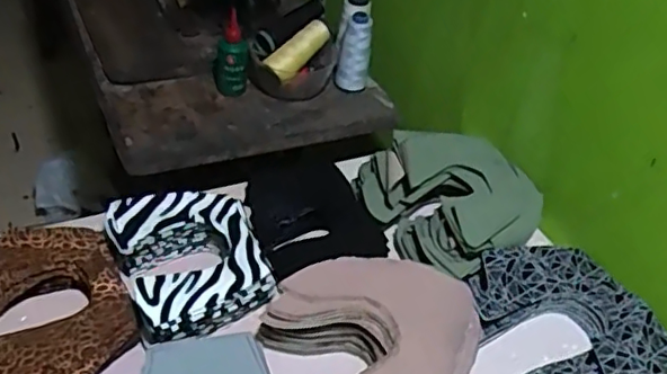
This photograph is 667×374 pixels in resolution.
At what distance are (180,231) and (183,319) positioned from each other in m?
0.110

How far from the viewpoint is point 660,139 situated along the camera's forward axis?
628mm

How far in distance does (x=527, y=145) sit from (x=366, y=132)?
0.745ft

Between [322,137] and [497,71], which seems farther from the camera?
[322,137]

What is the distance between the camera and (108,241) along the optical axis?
0.673 m

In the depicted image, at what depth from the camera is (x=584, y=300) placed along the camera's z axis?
0.700 m

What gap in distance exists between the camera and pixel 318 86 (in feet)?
3.068

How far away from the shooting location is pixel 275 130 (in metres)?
0.903

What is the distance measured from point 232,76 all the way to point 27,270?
1.279 feet

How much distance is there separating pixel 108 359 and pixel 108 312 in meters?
0.045

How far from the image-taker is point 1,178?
171.9 centimetres

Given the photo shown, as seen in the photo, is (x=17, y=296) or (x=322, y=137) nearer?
(x=17, y=296)

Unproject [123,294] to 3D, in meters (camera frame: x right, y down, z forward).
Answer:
(-0.198, 0.101, 0.642)

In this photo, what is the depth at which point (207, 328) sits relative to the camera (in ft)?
2.081

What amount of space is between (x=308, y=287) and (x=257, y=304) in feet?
0.186

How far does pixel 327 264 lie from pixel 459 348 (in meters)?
0.148

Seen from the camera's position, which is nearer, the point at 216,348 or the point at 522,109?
the point at 216,348

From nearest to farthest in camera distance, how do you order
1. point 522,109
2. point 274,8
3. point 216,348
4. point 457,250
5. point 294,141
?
1. point 216,348
2. point 457,250
3. point 522,109
4. point 294,141
5. point 274,8

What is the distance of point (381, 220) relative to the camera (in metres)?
0.750

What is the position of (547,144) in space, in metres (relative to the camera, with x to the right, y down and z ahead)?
(0.240, -0.048, 0.768)

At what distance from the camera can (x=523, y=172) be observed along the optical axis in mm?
780

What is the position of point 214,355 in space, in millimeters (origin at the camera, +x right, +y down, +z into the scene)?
(-103, 146, 591)

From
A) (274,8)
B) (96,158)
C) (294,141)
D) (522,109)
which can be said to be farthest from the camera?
(96,158)
